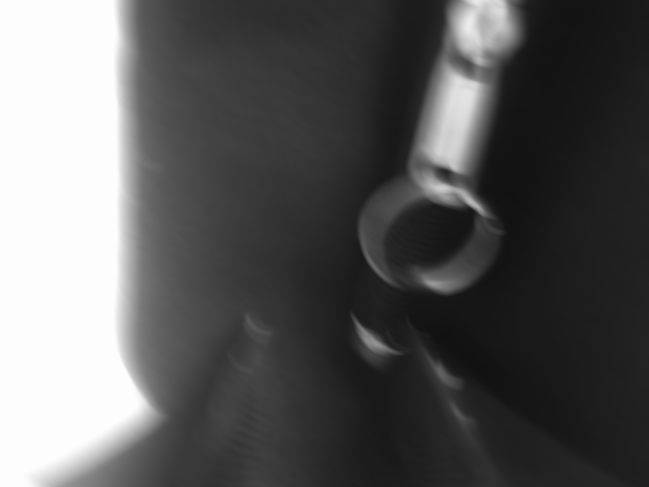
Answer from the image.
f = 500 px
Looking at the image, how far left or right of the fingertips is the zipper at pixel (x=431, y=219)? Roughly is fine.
2 centimetres right
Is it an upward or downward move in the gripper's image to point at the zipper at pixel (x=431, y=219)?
up
